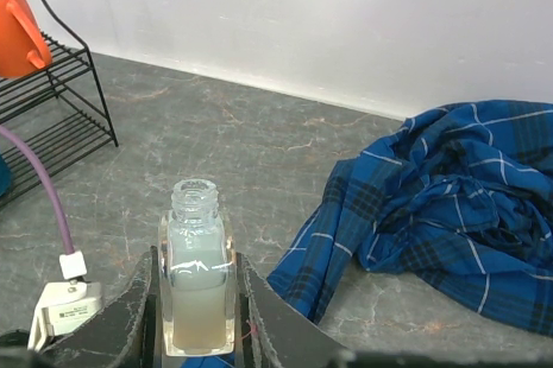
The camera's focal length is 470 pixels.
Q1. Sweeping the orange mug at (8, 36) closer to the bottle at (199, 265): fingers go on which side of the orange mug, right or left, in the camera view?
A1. Left.

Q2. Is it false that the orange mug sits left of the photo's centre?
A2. No.

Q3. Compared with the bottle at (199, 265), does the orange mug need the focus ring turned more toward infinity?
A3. Yes.

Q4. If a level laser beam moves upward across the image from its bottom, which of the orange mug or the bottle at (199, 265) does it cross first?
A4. The bottle.

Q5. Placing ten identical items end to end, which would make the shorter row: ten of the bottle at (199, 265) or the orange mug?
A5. The bottle.

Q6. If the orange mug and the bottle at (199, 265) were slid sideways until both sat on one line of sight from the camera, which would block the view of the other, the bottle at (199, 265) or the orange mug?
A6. The bottle.

